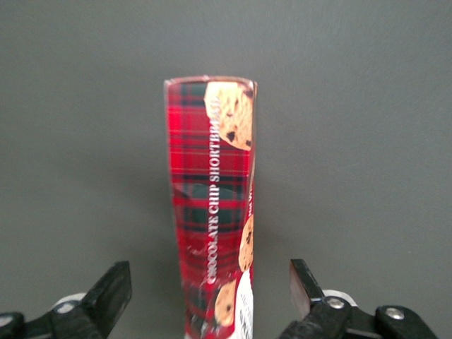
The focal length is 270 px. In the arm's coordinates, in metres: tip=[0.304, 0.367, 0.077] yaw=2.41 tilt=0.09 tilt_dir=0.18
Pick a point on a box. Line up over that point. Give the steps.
Box: pixel (212, 183)
Going straight down, the gripper lands at: (207, 259)
Gap right in the image ≈ 0.004 m
Gap up in the image ≈ 0.048 m
Image right, in the arm's axes = (cos(yaw), sin(yaw)) = (cos(2.41), sin(2.41)) = (-0.744, 0.668)
Image up, in the arm's axes = (-sin(yaw), cos(yaw)) = (-0.668, -0.744)
Move = gap right · image right + gap up · image up = 0.004 · (-0.744, 0.668) + 0.048 · (-0.668, -0.744) = (-0.035, -0.033) m
Target = tip + move = (0.304, 0.367) + (-0.035, -0.033) = (0.269, 0.334) m
Distance to move = √((-0.035)² + (-0.033)²) = 0.048 m
Already lined up (within 0.02 m)? 0.048 ≥ 0.02, so no
